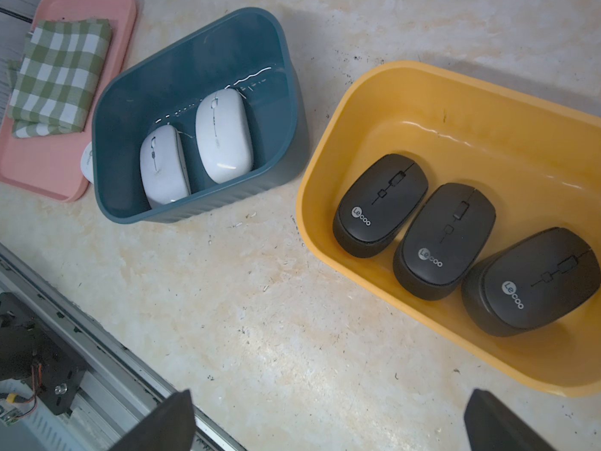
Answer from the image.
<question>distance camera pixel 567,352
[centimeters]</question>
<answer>It's about 18.5 centimeters away.</answer>
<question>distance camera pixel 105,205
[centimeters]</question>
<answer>It's about 33.0 centimeters away.</answer>
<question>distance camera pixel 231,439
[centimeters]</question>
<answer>It's about 31.4 centimeters away.</answer>
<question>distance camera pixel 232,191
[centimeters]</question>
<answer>It's about 29.6 centimeters away.</answer>
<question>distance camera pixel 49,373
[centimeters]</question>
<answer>It's about 40.4 centimeters away.</answer>
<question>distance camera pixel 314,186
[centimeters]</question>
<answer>It's about 24.6 centimeters away.</answer>
